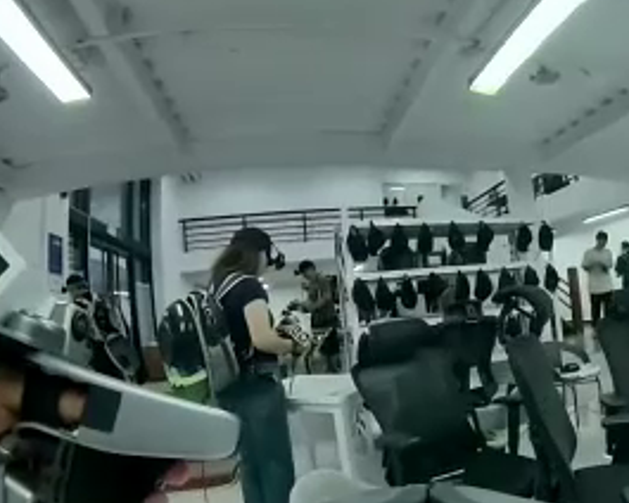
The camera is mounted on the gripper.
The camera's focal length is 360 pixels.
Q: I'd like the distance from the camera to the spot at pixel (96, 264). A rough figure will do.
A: 5.79 meters
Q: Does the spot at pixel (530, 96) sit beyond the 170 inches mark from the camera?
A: nope
